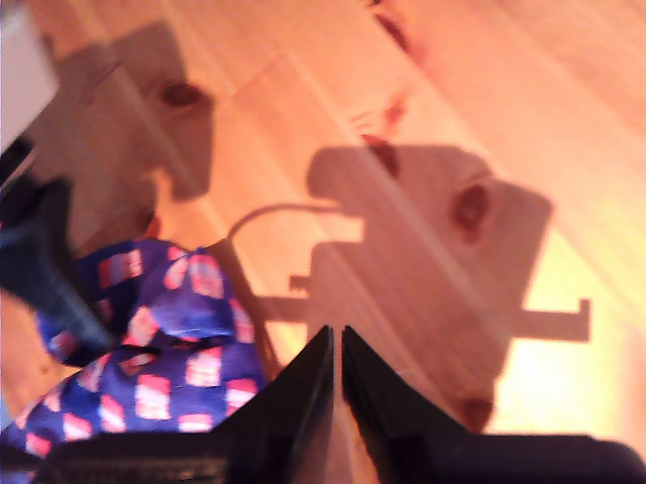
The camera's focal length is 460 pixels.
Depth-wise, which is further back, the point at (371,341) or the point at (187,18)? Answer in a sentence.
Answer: The point at (187,18) is deeper.
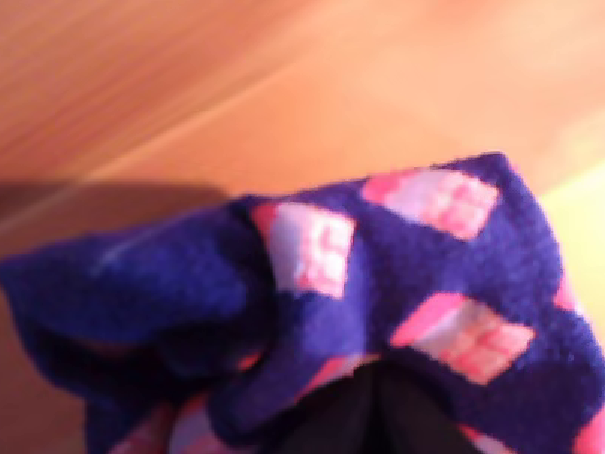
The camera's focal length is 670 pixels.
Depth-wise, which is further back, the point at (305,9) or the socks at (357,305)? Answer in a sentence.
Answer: The point at (305,9) is deeper.
